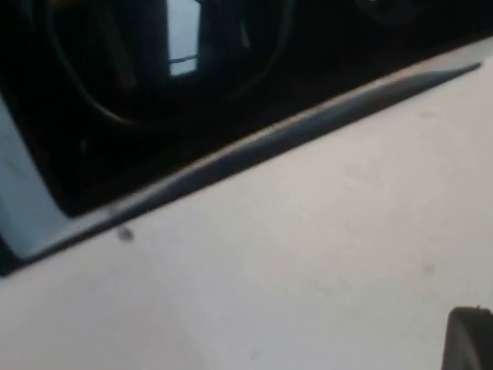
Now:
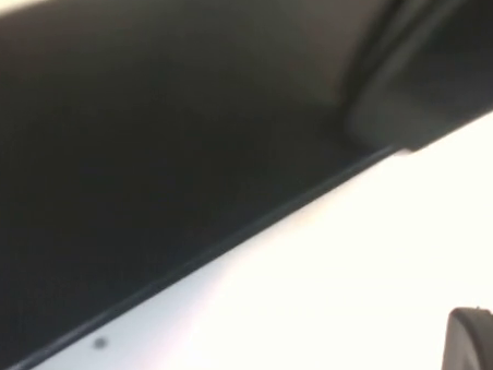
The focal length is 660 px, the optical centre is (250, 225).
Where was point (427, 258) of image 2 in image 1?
[451, 235]
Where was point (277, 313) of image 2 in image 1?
[296, 247]
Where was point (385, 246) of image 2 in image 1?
[414, 210]
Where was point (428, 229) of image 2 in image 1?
[456, 206]
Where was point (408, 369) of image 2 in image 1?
[414, 343]
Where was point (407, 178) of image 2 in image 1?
[445, 149]
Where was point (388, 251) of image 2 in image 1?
[416, 217]
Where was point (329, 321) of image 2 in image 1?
[347, 271]
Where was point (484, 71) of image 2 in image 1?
out of view
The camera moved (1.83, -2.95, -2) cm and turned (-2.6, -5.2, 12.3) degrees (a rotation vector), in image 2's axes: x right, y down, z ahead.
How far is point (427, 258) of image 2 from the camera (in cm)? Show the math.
Match in image 1: (451, 235)
Lens distortion: small
Corrected for the turn = (451, 235) rotated by (2.6, 5.2, -12.3) degrees = (513, 154)
Parallax in y = 154 - 258 = -104 px
Pixels from centre = 154 - 225 = -71 px
Depth = (focal length * move down - pixels from centre * move ahead) / parallax = (660 * (-2.95) - (-71) * (-2)) / (-104) = (-1947 - 142) / (-104) = -2089 / (-104) = 20.1 cm
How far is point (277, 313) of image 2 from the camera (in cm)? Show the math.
Match in image 1: (296, 247)
Lens distortion: small
Corrected for the turn = (296, 247) rotated by (2.6, 5.2, -12.3) degrees = (357, 200)
Parallax in y = 200 - 313 = -113 px
Pixels from centre = 200 - 225 = -25 px
Depth = (focal length * move down - pixels from centre * move ahead) / parallax = (660 * (-2.95) - (-25) * (-2)) / (-113) = (-1947 - 50) / (-113) = -1997 / (-113) = 17.7 cm
